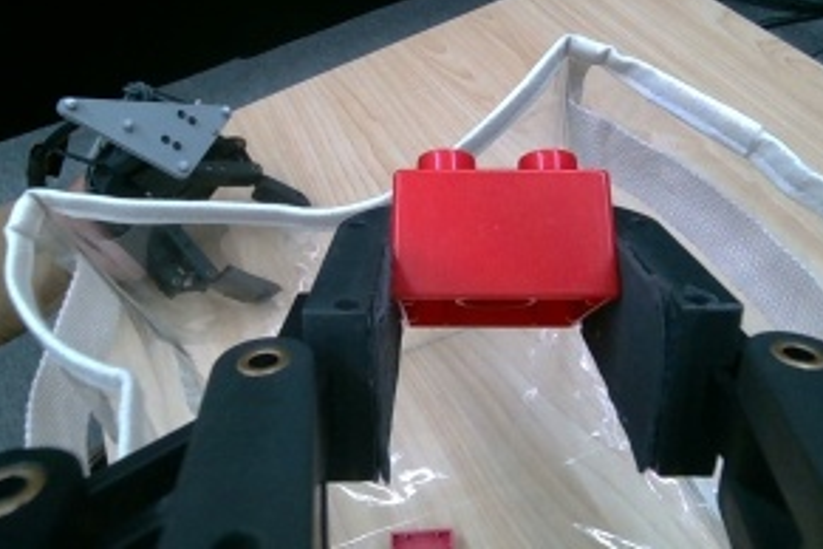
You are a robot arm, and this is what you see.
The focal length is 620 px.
Operator: The glossy red two-stud plastic brick less wide than 8 cm? Answer yes or no.
Robot: yes
Operator: Need depth of the glossy red two-stud plastic brick from the camera. [cm] Leave out the unit.
Robot: 9.2
